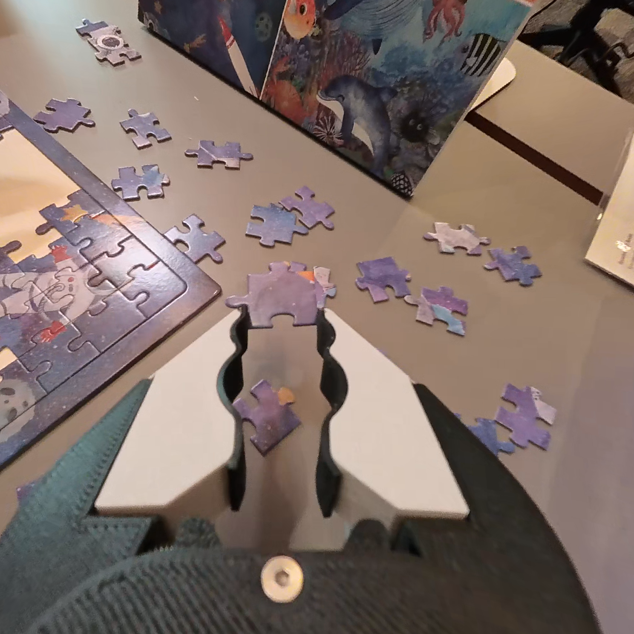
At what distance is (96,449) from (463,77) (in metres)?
0.275

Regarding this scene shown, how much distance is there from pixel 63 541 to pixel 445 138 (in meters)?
0.282

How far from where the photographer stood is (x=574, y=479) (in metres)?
0.196

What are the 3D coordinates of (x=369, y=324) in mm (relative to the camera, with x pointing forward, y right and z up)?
(219, 31, -6)

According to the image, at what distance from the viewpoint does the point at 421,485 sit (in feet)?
0.221

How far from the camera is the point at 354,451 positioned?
7.3 cm

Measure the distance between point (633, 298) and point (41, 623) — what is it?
0.352 metres

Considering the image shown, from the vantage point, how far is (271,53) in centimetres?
28.0

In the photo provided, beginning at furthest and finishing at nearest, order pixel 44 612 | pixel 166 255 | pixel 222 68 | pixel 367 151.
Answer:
pixel 222 68 > pixel 367 151 > pixel 166 255 > pixel 44 612

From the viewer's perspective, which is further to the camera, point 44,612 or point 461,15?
point 461,15

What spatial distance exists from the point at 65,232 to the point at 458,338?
0.846 ft

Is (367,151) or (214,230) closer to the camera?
(214,230)

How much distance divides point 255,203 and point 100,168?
0.112 metres

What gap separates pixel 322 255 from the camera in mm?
239

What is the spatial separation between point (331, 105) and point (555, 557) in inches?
11.65

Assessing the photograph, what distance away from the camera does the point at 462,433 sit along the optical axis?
0.081 meters

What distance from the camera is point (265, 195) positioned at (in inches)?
10.05

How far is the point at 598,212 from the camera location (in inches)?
12.24

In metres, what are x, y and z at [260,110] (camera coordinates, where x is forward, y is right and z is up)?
(0.299, -0.050, 0.173)

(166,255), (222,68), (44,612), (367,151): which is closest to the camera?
(44,612)

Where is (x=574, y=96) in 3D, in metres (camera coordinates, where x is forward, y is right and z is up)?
(0.395, 0.257, 0.222)

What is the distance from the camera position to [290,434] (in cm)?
17.7

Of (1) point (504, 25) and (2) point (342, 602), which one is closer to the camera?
(2) point (342, 602)
